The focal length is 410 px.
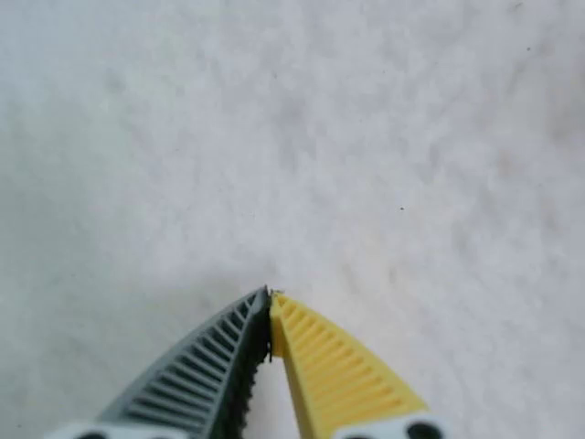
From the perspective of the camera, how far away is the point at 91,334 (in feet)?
0.485

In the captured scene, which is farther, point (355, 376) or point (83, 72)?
point (83, 72)

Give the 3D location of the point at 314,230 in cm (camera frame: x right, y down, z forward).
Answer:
(0.8, 0.4, 14.9)

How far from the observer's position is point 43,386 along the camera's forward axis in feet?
0.477

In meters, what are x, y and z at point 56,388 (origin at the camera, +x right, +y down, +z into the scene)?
(-0.083, 0.059, 0.145)

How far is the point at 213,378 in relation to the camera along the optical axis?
0.306 feet

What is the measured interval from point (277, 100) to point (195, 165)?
41 millimetres

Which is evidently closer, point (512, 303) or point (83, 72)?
point (512, 303)

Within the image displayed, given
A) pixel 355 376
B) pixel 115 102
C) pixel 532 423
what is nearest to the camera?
pixel 355 376

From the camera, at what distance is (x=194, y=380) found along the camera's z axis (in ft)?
0.300

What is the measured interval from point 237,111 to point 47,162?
7.7cm

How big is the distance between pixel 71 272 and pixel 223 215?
0.060 metres

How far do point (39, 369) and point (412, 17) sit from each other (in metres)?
0.191

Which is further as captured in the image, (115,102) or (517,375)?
(115,102)

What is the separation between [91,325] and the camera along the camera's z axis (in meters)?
0.149

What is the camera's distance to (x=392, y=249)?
0.480ft

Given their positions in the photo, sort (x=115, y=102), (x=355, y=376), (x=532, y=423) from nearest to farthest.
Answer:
(x=355, y=376) < (x=532, y=423) < (x=115, y=102)

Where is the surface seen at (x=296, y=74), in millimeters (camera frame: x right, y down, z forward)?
(1, -57, 162)

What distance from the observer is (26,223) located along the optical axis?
15.8cm

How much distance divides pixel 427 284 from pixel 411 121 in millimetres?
61

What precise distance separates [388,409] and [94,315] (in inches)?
4.41

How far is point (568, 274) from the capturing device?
14.0 cm

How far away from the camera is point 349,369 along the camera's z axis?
0.095 metres
